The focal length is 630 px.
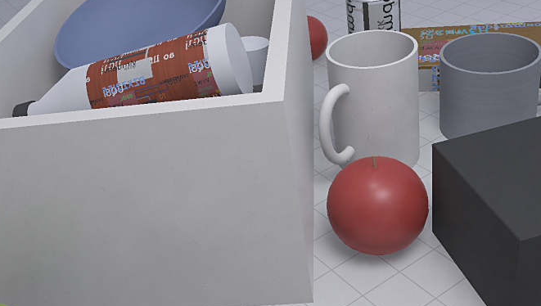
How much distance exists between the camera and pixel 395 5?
0.613 meters

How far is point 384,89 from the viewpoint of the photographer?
532 mm

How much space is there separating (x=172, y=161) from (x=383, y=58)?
27.4 cm

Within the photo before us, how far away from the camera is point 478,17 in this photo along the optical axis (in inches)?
33.68

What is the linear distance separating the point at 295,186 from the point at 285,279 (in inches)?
3.27

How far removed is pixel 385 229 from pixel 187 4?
33.7 centimetres

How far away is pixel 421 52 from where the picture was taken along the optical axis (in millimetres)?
717

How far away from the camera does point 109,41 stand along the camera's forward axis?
658 mm

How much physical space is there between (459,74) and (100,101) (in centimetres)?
31.4

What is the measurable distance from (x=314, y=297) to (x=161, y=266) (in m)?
0.115

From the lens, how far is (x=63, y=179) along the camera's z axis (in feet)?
1.367

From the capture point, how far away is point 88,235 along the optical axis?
0.442 meters

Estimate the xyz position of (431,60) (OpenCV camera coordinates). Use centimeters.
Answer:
(17.8, -10.2, 69.8)

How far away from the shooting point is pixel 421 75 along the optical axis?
2.284 feet

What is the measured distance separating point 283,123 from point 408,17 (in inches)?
22.28

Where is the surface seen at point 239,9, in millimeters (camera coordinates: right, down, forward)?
(-36, -165, 729)

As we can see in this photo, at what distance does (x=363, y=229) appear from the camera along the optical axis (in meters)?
0.461

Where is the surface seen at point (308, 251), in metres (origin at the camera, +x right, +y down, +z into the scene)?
(0.028, 0.073, 0.465)
